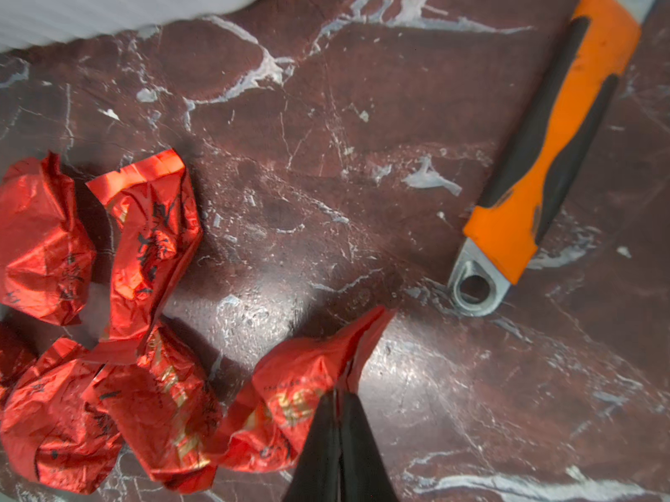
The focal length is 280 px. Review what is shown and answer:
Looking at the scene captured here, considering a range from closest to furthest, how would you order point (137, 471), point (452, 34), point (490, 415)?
point (452, 34)
point (490, 415)
point (137, 471)

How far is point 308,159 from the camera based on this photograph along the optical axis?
5.57 inches

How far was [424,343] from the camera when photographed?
0.142 meters

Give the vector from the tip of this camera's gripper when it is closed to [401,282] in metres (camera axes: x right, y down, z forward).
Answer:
(0.032, -0.035, 0.044)

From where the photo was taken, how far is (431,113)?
0.414 ft

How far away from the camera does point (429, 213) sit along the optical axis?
0.436 ft

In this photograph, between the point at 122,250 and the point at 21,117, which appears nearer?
the point at 122,250

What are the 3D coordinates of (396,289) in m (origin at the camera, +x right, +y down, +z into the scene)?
(0.031, 0.018, 0.141)

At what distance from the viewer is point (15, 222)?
0.153m

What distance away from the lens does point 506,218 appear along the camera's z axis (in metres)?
0.113

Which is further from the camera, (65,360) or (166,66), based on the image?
(65,360)

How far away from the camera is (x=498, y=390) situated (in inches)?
5.43

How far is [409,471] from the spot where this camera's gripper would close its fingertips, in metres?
0.094

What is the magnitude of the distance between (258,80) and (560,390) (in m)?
0.201

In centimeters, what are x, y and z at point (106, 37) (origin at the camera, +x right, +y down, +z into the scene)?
(-12.7, -11.1, 15.6)

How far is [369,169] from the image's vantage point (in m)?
0.136

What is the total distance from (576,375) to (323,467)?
0.430ft

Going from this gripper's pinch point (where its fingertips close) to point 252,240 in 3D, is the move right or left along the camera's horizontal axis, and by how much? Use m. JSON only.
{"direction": "left", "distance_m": 0.046}

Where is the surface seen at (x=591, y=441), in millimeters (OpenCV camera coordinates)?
(120, 83, 132)

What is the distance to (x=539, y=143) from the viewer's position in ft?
0.353

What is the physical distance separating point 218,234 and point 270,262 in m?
0.034

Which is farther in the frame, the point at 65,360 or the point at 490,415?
the point at 65,360

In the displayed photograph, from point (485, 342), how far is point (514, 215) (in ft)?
0.195

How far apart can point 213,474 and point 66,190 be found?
0.158m

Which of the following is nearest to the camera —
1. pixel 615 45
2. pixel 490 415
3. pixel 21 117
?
pixel 615 45

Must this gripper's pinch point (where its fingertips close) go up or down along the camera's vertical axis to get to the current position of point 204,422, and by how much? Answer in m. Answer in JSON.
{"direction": "down", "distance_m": 0.034}

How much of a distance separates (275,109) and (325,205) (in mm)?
51
